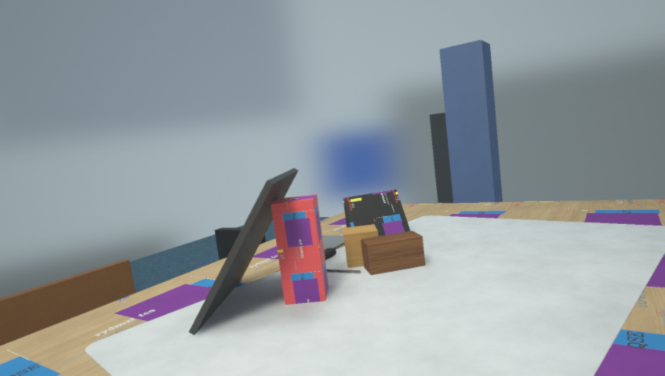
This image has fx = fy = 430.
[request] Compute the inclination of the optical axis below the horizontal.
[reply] 6°
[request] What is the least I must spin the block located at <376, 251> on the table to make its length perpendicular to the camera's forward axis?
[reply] 10°
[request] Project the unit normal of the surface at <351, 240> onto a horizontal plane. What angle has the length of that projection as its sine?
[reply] 90°
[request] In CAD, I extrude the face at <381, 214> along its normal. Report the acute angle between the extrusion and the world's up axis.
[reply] 59°
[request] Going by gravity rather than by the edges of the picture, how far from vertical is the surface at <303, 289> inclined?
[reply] 0°
